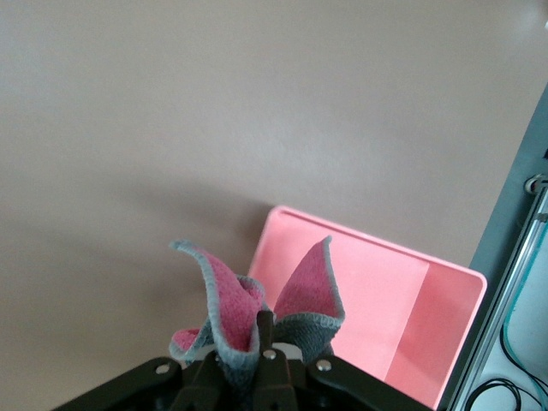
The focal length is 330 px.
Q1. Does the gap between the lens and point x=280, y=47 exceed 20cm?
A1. yes

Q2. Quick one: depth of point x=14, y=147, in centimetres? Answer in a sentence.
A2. From the lens, point x=14, y=147 is about 41.7cm away.

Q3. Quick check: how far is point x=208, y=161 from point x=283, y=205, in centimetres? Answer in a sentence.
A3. distance from point x=208, y=161 to point x=283, y=205 is roughly 11.3cm

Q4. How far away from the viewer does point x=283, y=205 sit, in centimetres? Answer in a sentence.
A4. In camera coordinates, point x=283, y=205 has a depth of 43.6cm.

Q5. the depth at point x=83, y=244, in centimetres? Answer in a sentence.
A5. Point x=83, y=244 is at a depth of 43.1cm.

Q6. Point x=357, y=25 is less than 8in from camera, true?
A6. no

